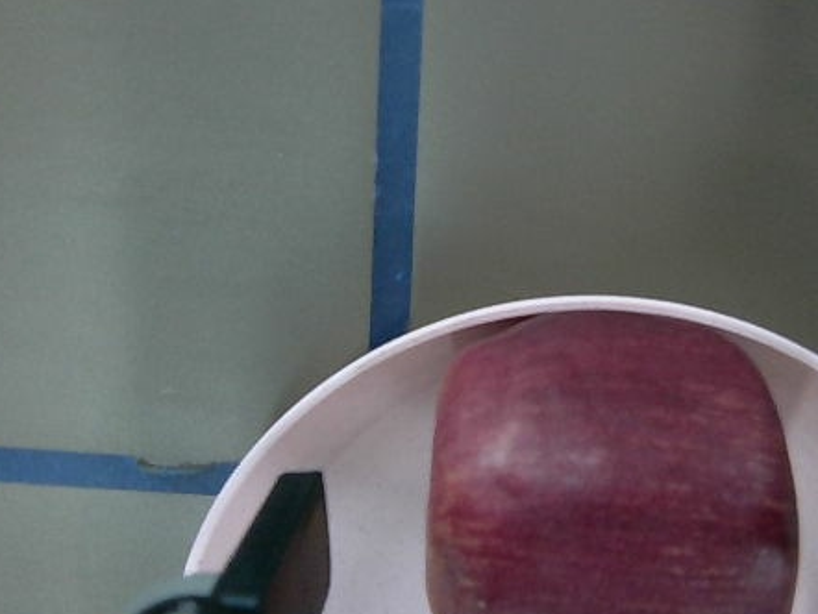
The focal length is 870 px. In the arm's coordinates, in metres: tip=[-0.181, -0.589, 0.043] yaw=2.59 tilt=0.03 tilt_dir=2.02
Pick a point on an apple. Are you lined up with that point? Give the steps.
Apple: at (611, 555)
Going straight down, the gripper lands at: (584, 493)
Error right in the image ≈ 0.003 m
Error up in the image ≈ -0.002 m
Image right, in the arm's axes = (cos(yaw), sin(yaw)) = (cos(2.59), sin(2.59)) = (-0.852, 0.524)
Image up, in the arm's axes = (-sin(yaw), cos(yaw)) = (-0.524, -0.852)
Move = error right * image right + error up * image up = 0.003 * (-0.852, 0.524) + (-0.002) * (-0.524, -0.852) = (-0.002, 0.003) m
Target = tip + move = (-0.181, -0.589) + (-0.002, 0.003) = (-0.183, -0.586) m
Distance to move = sqrt((-0.002)^2 + 0.003^2) = 0.004 m
Lined up (within 0.02 m)? 0.004 < 0.02, so yes
